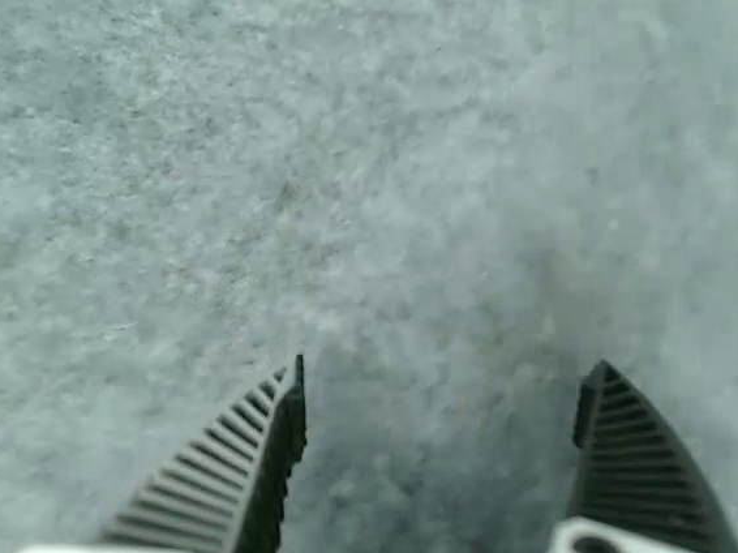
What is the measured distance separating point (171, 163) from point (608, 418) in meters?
0.132

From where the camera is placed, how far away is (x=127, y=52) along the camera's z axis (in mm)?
179

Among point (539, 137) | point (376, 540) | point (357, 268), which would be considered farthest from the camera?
point (539, 137)

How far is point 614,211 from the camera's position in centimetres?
18.8

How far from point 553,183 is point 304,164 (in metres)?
0.079

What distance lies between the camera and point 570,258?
0.180 m

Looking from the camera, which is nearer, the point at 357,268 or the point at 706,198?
the point at 357,268

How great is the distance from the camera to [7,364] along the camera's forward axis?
0.145 metres

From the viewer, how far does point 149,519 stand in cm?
8.3

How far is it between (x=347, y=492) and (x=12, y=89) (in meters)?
0.148

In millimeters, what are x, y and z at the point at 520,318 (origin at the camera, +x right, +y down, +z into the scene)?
(44, 12, 170)

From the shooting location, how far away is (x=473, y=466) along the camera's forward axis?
15.4 cm

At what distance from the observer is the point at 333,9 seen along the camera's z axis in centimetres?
19.8

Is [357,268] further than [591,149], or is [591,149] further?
[591,149]

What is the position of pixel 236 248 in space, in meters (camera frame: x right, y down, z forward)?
(-0.037, -0.008, 0.164)

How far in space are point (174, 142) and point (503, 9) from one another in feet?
0.410

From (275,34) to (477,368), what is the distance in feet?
0.404

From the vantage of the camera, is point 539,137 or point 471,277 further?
point 539,137

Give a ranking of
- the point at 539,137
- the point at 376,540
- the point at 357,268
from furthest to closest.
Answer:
1. the point at 539,137
2. the point at 357,268
3. the point at 376,540

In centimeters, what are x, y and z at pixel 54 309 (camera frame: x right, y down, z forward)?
(-8.1, 0.9, 15.1)

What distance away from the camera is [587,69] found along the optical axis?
20.7 cm

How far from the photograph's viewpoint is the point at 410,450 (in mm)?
153

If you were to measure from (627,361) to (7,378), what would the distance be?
0.166 metres
